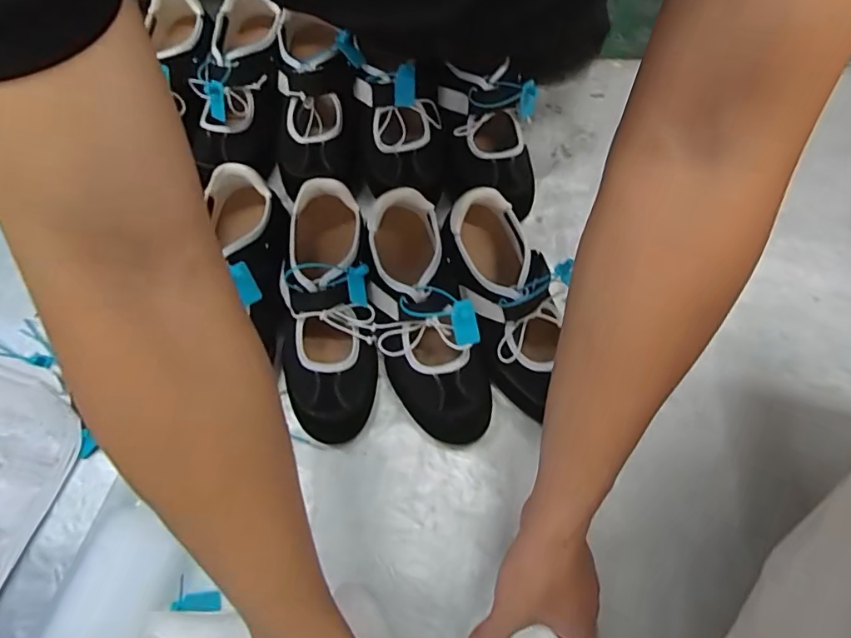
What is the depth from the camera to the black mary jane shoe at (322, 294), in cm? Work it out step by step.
Edges: (329, 178), (329, 445)
Real span parallel to the image plane: about 25.7 cm
Span in the image = 445 - 178 = 267 px
Focal length: about 500 px
Depth = focal length * real span / span in the image = 500 * 25.7 / 267 = 48.1 cm
